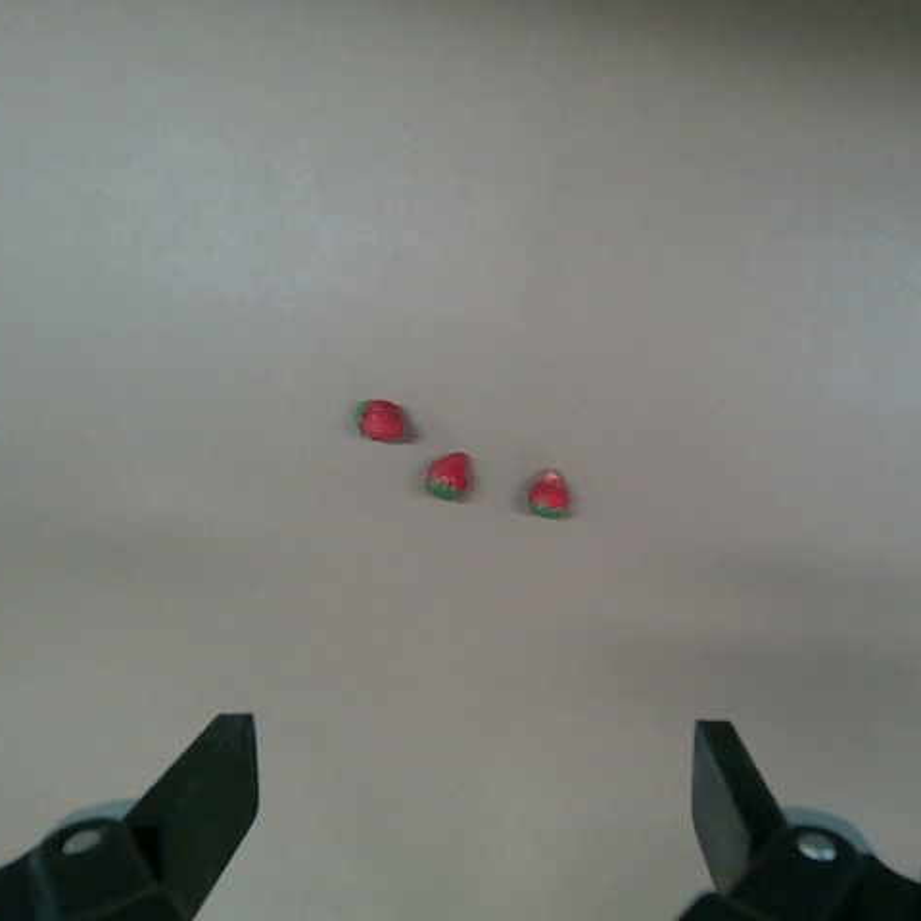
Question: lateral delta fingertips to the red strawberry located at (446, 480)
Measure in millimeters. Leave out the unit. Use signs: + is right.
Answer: -49

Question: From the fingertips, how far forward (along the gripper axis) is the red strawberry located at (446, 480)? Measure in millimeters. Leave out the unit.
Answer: 401

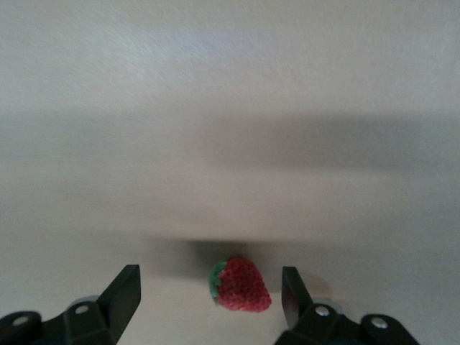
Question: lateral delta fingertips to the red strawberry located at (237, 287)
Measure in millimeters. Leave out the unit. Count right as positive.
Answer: +14

